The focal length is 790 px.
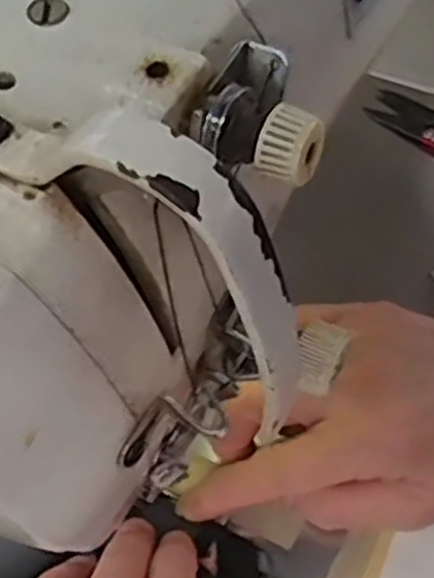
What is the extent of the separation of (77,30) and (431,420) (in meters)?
0.190

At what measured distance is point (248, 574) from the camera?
30.2 cm

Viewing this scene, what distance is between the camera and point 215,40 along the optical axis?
0.511ft

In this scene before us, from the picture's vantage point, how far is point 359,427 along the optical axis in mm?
276

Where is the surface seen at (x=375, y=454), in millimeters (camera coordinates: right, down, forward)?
(56, 58, 275)

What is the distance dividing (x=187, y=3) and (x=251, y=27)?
0.044ft

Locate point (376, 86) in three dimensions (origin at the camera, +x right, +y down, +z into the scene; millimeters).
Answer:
(91, -115, 435)

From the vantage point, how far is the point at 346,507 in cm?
29.6

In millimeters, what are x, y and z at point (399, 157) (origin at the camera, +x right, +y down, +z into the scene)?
(101, -74, 427)

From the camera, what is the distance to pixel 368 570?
0.308 m

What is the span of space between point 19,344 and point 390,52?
34.2cm

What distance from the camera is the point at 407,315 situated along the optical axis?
31.3cm

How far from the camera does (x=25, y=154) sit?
0.132m

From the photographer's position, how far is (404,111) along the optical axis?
1.388ft

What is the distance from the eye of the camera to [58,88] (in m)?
0.145

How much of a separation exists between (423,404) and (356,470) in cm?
3.4
